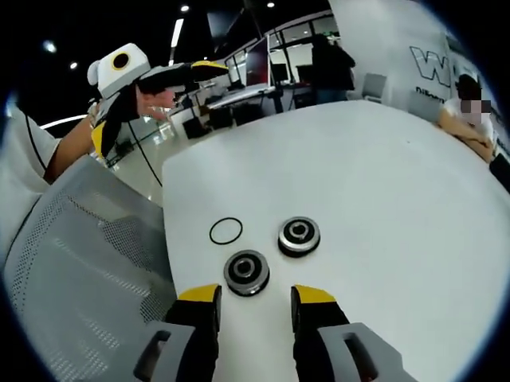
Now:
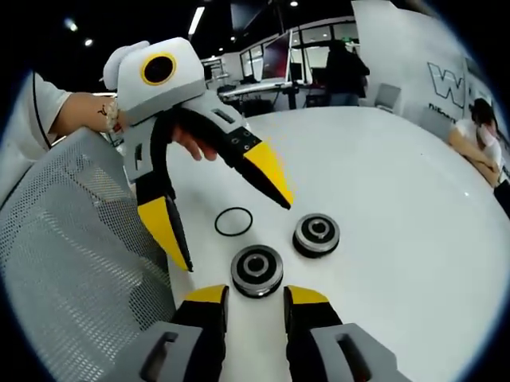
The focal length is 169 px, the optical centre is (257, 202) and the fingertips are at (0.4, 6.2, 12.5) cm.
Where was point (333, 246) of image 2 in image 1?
[314, 245]
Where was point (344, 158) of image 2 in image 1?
[328, 158]
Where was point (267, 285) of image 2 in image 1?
[255, 284]
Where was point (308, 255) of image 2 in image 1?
[292, 255]
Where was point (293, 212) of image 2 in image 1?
[278, 217]
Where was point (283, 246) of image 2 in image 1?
[269, 249]
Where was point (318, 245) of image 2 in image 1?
[299, 246]
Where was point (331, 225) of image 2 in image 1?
[310, 226]
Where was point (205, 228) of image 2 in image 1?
[201, 239]
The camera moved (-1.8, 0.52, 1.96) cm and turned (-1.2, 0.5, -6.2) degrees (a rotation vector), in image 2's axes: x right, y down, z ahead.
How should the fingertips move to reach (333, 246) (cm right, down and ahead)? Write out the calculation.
Match in image 1: (314, 245)
Lens distortion: too large to triangulate
Depth ~ 13.2 cm
Right of the camera ~ 6.6 cm
Down from the camera ~ 3.8 cm
Offset = (right, down, depth) - fingertips = (6.6, 3.8, 13.2) - (0.4, 6.2, 12.5) = (6.2, -2.4, 0.7) cm
Between the fingers? no
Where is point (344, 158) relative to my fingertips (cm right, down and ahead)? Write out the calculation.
Match in image 1: (328, 158)
Lens distortion: too large to triangulate
Depth ~ 26.9 cm
Right of the camera ~ 15.8 cm
Down from the camera ~ -8.0 cm
Offset = (right, down, depth) - fingertips = (15.8, -8.0, 26.9) - (0.4, 6.2, 12.5) = (15.4, -14.2, 14.4) cm
Between the fingers? no
